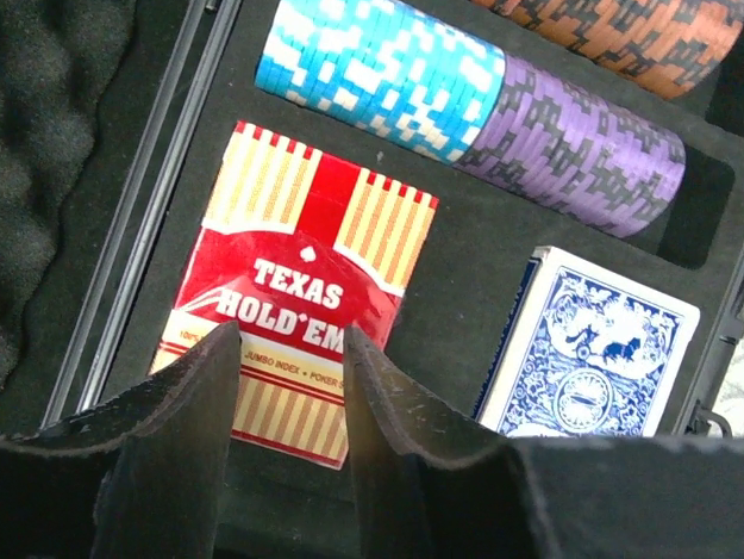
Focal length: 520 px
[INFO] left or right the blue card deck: Right
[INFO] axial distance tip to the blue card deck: 15 mm
